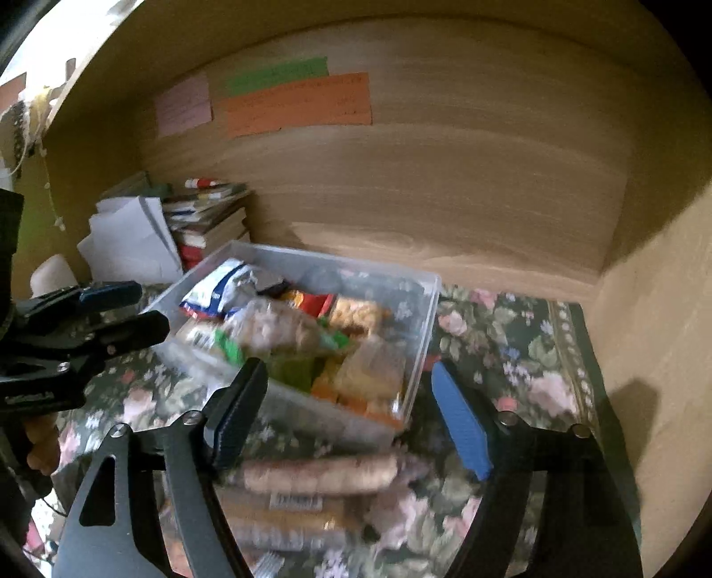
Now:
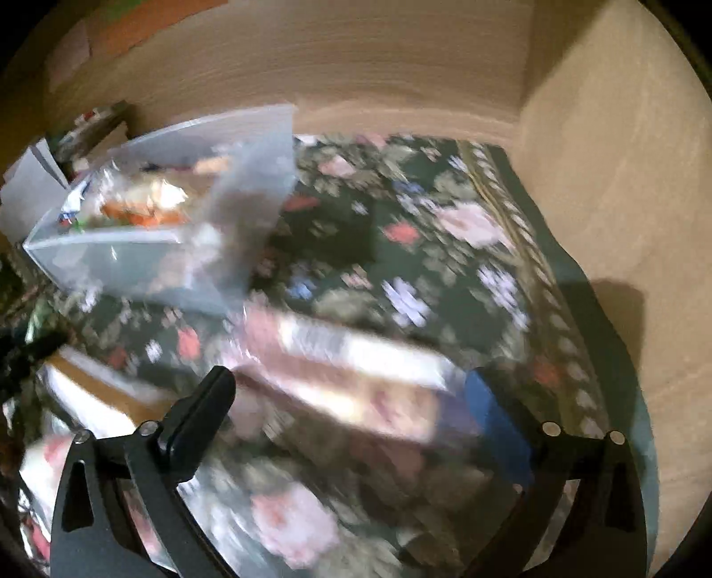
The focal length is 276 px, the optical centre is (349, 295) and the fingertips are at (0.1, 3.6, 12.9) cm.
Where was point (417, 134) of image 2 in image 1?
[517, 293]
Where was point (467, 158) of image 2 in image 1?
[553, 320]
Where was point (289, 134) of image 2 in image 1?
[431, 298]
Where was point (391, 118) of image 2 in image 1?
[498, 276]
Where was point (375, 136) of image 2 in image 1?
[486, 295]
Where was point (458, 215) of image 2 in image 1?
[543, 385]
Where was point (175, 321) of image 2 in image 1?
[324, 453]
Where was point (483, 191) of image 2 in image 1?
[562, 357]
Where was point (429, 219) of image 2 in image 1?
[524, 390]
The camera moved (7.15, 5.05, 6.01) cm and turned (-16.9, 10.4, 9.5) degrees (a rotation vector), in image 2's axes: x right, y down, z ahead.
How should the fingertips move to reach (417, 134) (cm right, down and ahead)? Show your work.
In image 1: (517, 293)
Lens distortion: too large to triangulate
Estimated depth ≈ 26.3 cm
Right of the camera ≈ 7.6 cm
Down from the camera ≈ -17.9 cm
From the fingertips = (right, down, depth) - fingertips = (7.6, -17.9, 26.3) - (0.1, 3.6, 12.9) = (7.5, -21.5, 13.4) cm
Between the fingers? no
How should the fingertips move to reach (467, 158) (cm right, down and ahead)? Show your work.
In image 1: (553, 320)
Lens distortion: too large to triangulate
Estimated depth ≈ 24.3 cm
Right of the camera ≈ 12.2 cm
Down from the camera ≈ -14.2 cm
From the fingertips = (right, down, depth) - fingertips = (12.2, -14.2, 24.3) - (0.1, 3.6, 12.9) = (12.1, -17.8, 11.4) cm
Between the fingers? no
